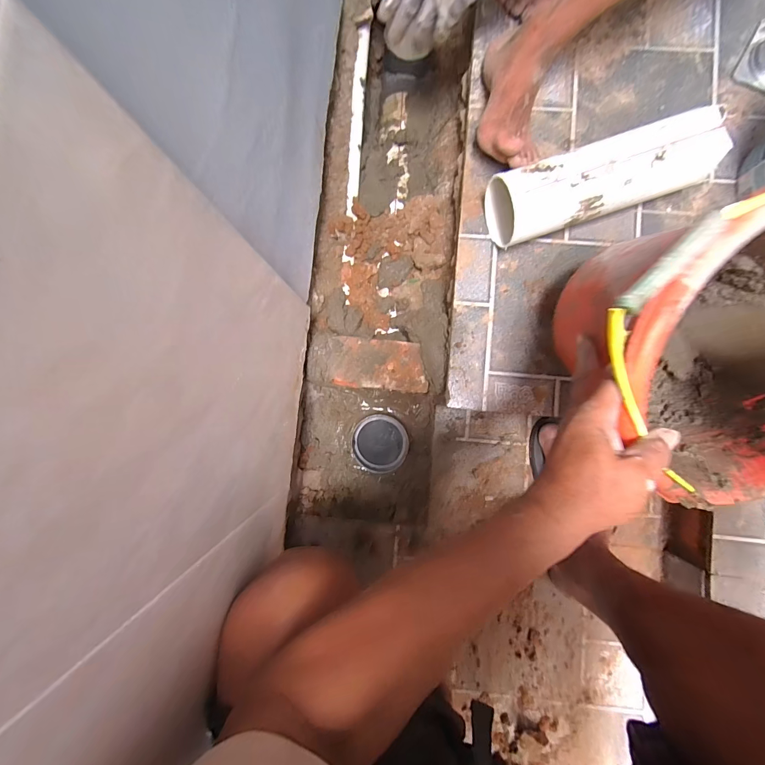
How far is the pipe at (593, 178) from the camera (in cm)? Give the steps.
Endpoints: (484, 217), (729, 135)
True span: about 34.8 cm
Apparent span = sqrt((729 - 484)^2 + (217 - 135)^2) = 258 px
Focal length: about 350 px
Depth = focal length * true span / apparent span = 350 * 34.8 / 258 = 47.2 cm
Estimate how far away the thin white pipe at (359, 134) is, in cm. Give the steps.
Endpoints: (363, 24), (350, 217)
True span: about 34.2 cm
Apparent span = sqrt((363 - 350)^2 + (217 - 24)^2) = 193 px
Depth = focal length * true span / apparent span = 350 * 34.2 / 193 = 62.0 cm
